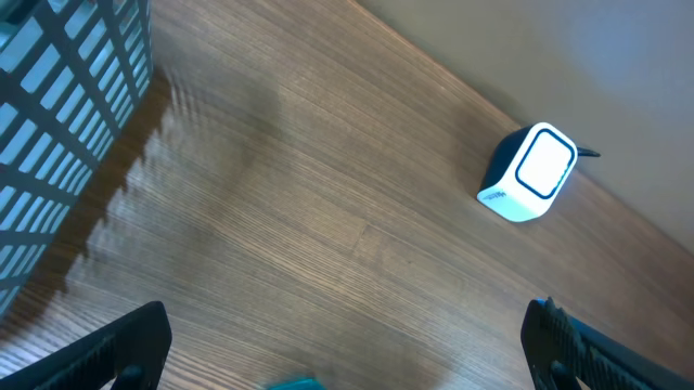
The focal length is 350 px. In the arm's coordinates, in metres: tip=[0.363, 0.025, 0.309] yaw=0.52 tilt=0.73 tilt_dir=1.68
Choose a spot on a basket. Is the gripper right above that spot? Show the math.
Basket: pixel (65, 129)
Where the gripper would land: (246, 279)
Offset right in the picture ≈ -0.140 m
Offset up in the picture ≈ 0.104 m
Picture right, in the arm's axes = (cos(yaw), sin(yaw)) = (cos(0.52), sin(0.52)) = (0.868, 0.497)
Picture up, in the arm's axes = (-sin(yaw), cos(yaw)) = (-0.497, 0.868)
Move = offset right · picture right + offset up · picture up = -0.140 · (0.868, 0.497) + 0.104 · (-0.497, 0.868) = (-0.173, 0.021) m
New position = tip + move = (0.363, 0.025) + (-0.173, 0.021) = (0.190, 0.046) m
Distance to move = √((-0.173)² + 0.021²) = 0.174 m
Lined up (within 0.02 m)? 0.174 ≥ 0.02, so no
